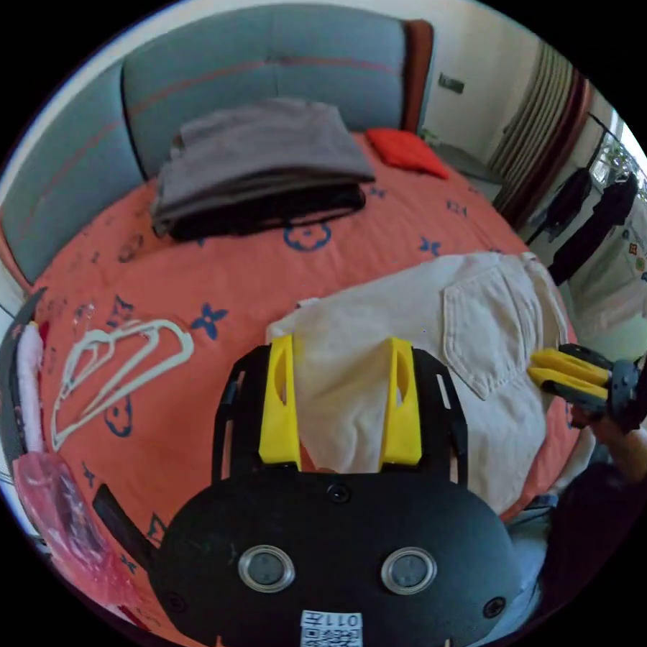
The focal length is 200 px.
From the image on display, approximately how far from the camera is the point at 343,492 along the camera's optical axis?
4.4 cm

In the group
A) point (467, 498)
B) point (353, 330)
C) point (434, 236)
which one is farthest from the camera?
point (434, 236)

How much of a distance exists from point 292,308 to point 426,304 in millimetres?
135

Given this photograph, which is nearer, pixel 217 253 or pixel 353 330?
pixel 353 330

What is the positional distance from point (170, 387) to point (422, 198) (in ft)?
1.638

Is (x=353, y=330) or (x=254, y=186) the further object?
(x=254, y=186)

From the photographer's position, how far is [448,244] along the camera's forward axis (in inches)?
10.79

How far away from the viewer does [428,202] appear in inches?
12.83

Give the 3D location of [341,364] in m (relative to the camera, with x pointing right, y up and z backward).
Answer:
(0.014, -0.030, -0.147)

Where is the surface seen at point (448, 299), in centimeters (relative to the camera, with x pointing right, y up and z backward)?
(11.4, 2.4, -16.4)

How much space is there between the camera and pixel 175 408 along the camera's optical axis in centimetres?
16.3

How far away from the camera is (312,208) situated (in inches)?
10.83

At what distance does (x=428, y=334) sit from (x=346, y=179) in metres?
0.247

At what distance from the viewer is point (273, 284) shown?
0.229m

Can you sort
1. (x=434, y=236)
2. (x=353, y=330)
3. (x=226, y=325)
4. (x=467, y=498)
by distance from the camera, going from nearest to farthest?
(x=467, y=498) < (x=353, y=330) < (x=226, y=325) < (x=434, y=236)

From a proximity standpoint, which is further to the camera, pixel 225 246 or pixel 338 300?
pixel 225 246

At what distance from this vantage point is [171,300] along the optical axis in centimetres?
21.3

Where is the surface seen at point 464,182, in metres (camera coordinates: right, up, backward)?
(0.379, 0.398, -0.399)

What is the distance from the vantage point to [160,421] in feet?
0.509

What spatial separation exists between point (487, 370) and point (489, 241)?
302mm

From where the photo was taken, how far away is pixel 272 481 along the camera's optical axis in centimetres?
4.6

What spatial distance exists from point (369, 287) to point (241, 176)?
208 millimetres

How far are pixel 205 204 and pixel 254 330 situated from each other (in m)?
0.181
